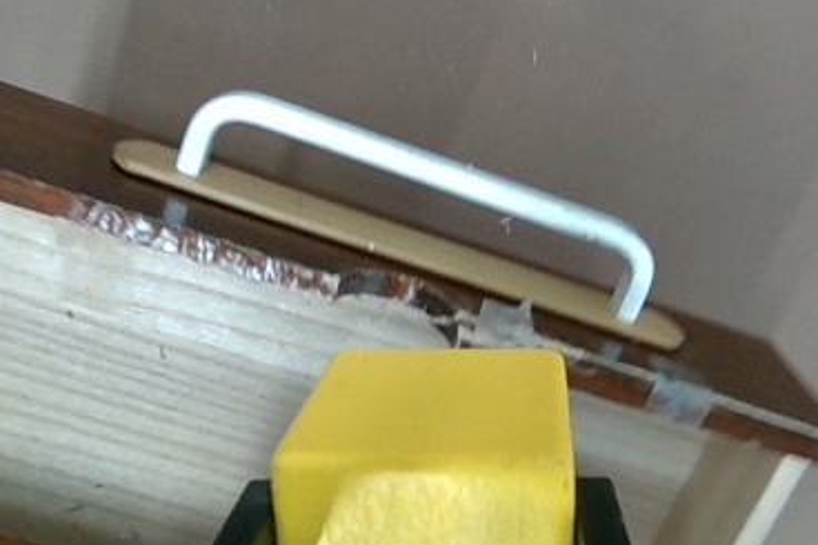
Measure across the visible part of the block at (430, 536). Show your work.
Real size ≈ 4.8 cm
Opposite edges: (277, 541), (575, 533)
Size in pixels = √((575 − 277)² + (541 − 533)²) = 298 px
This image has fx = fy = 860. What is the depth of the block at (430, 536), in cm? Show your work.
Depth = focal length × real size ÷ size in pixels = 860 × 4.8 ÷ 298 = 13.9 cm
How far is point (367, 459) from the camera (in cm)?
13.9
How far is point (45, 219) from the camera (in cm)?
31.2
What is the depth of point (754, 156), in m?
0.45
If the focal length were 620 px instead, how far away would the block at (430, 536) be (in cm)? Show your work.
Depth = focal length × real size ÷ size in pixels = 620 × 4.8 ÷ 298 = 10.0 cm
